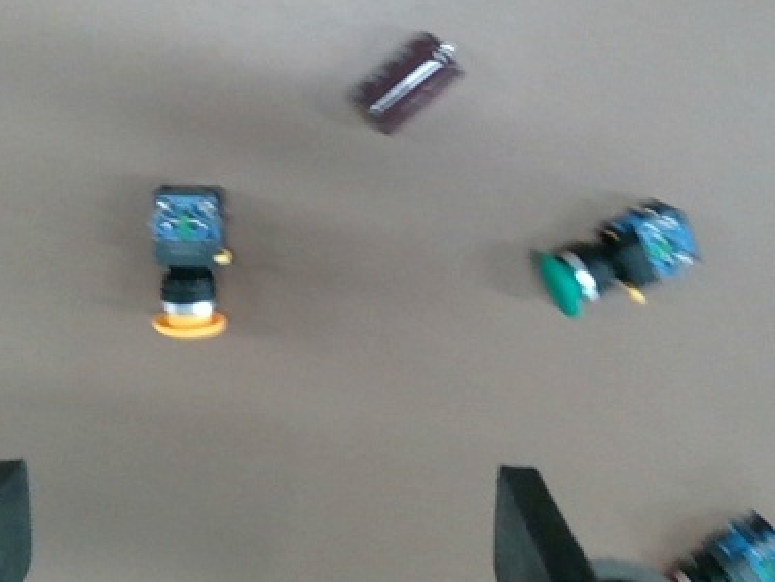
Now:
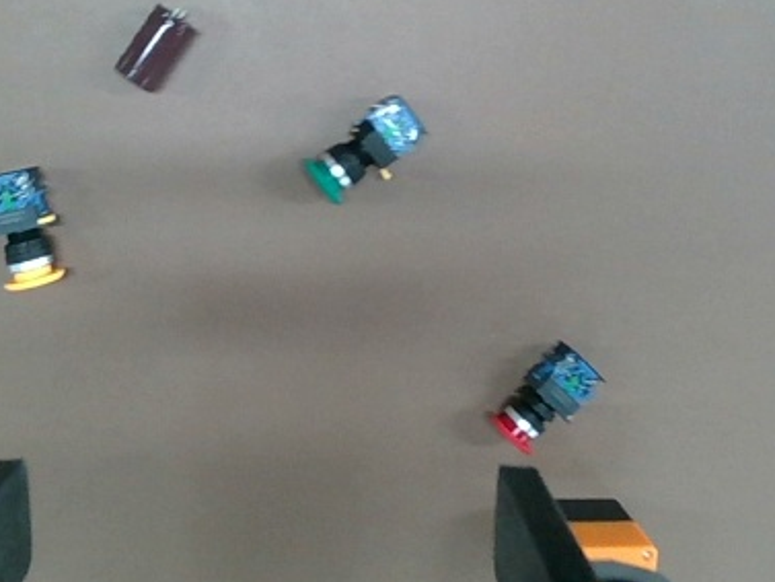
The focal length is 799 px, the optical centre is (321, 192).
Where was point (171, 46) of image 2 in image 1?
[429, 87]
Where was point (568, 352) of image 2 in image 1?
[767, 531]
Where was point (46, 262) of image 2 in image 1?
[208, 308]
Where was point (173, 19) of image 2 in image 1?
[443, 58]
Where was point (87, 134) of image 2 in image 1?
[291, 163]
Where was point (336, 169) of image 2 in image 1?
[582, 276]
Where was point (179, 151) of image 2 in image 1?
[394, 207]
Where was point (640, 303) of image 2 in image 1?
out of view
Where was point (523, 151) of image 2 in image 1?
out of view
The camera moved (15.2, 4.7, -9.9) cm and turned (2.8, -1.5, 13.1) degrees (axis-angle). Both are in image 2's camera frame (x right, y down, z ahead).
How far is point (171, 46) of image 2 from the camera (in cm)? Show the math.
Match in image 1: (429, 87)
Lens distortion: small
Corrected for the turn = (429, 87) rotated by (-2.8, 1.5, -13.1) degrees = (427, 102)
Parallax in x = 427 − 171 = 256 px
Pixels from centre = 427 − 321 = 106 px
Depth = (focal length × move right − pixels from centre × move ahead) / parallax = (799 × 15.2 − 106 × (-9.9)) / 256 = (12144.8 − (-1049.4)) / 256 = 13194.2 / 256 = 51.5 cm
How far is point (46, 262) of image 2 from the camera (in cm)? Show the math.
Match in image 1: (208, 308)
Lens distortion: small
Corrected for the turn = (208, 308) rotated by (-2.8, 1.5, -13.1) degrees = (262, 368)
Parallax in x = 262 − 46 = 216 px
Pixels from centre = 262 − 321 = -59 px
Depth = (focal length × move right − pixels from centre × move ahead) / parallax = (799 × 15.2 − (-59) × (-9.9)) / 216 = (12144.8 − 584.1) / 216 = 11560.7 / 216 = 53.5 cm
